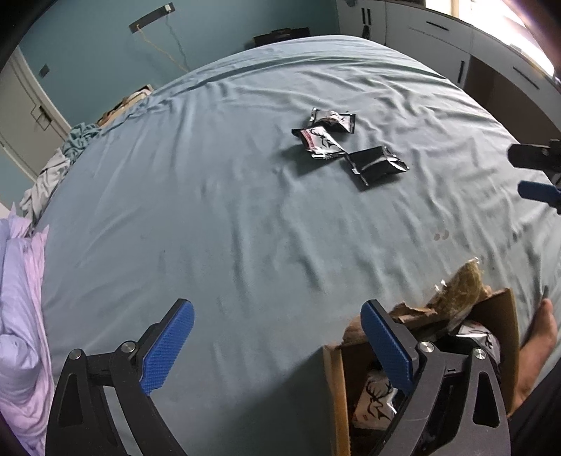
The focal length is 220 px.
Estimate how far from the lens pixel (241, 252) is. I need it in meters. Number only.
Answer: 0.236
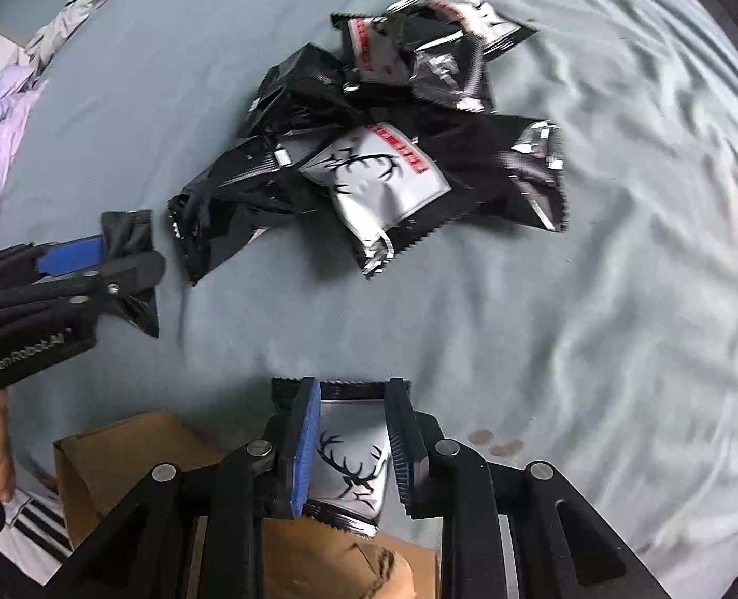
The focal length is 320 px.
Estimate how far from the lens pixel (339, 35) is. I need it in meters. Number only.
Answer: 0.149
